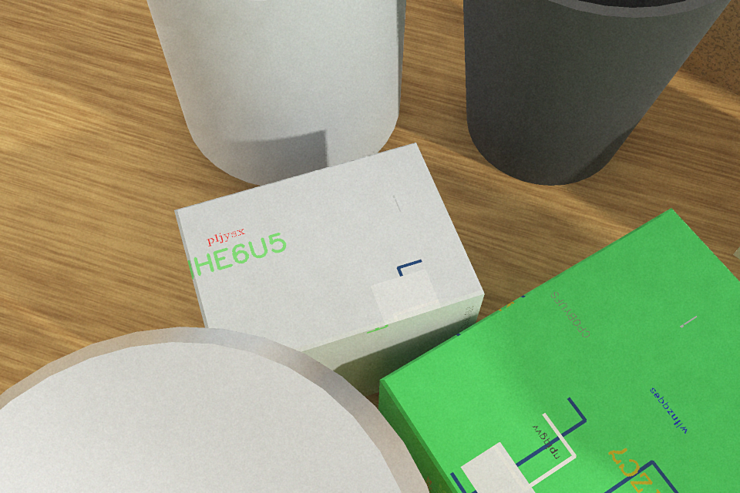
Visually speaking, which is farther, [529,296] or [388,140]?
[388,140]

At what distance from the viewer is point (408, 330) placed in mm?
189

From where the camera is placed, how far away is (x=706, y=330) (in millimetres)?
191

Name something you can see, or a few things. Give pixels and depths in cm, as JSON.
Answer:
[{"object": "box", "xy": [336, 265], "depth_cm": 18.7}]

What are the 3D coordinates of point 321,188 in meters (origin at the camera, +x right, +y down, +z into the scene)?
(-0.012, -0.014, 0.198)

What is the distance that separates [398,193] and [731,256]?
0.115m

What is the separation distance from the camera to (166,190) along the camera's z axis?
0.835 ft

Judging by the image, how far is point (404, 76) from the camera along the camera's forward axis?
277 millimetres

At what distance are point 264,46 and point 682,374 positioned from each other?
4.95 inches

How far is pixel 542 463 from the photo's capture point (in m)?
0.176

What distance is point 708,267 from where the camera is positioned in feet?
0.654

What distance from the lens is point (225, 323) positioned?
180 millimetres

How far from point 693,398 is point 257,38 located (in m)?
0.132

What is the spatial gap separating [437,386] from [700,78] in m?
0.164

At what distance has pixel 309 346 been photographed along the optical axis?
0.178m

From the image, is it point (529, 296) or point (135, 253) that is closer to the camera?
point (529, 296)

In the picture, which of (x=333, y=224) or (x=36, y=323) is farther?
(x=36, y=323)

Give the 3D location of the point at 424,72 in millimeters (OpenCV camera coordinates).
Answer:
(19, -61, 278)
